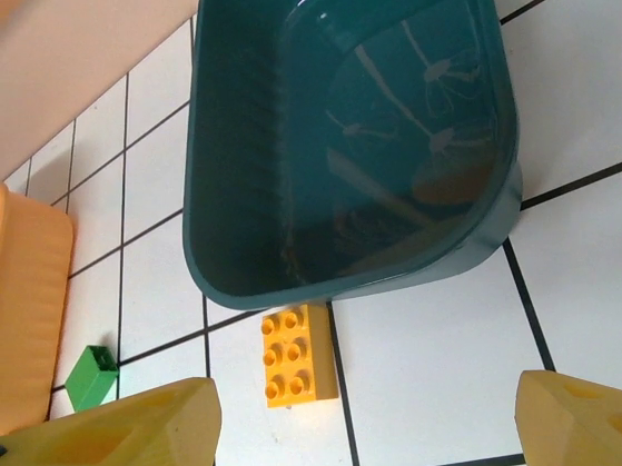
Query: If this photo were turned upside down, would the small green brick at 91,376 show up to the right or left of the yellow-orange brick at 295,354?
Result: right
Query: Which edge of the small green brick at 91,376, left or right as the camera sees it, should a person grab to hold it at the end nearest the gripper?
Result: right
